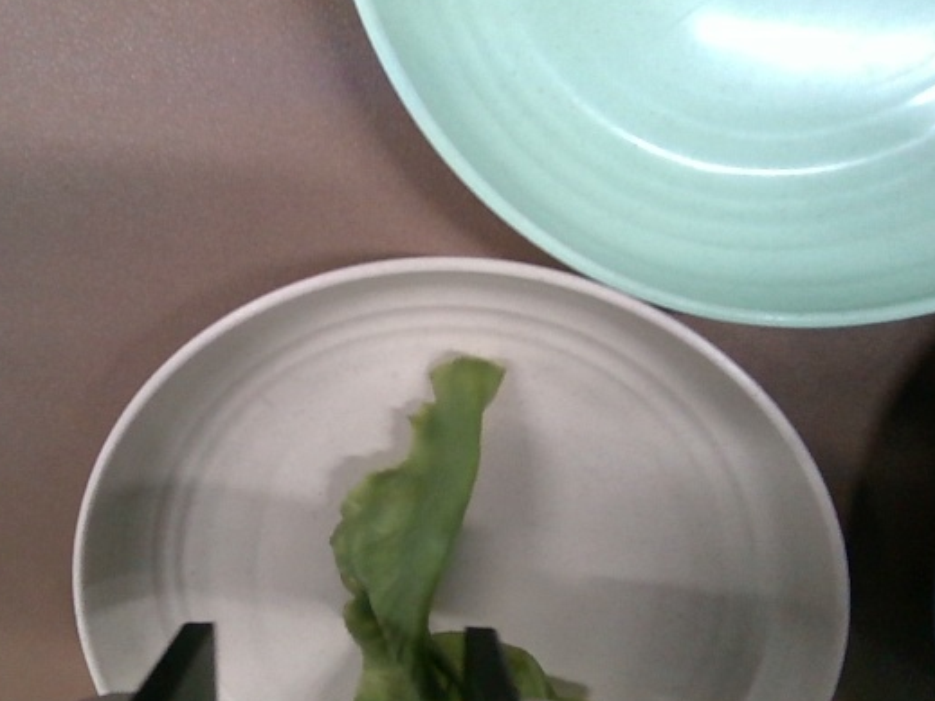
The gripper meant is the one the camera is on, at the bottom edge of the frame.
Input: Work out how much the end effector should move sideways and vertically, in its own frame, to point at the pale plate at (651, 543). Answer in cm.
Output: 8.1 right, then 2.7 up
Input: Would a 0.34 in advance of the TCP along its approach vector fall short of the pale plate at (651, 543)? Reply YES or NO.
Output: YES
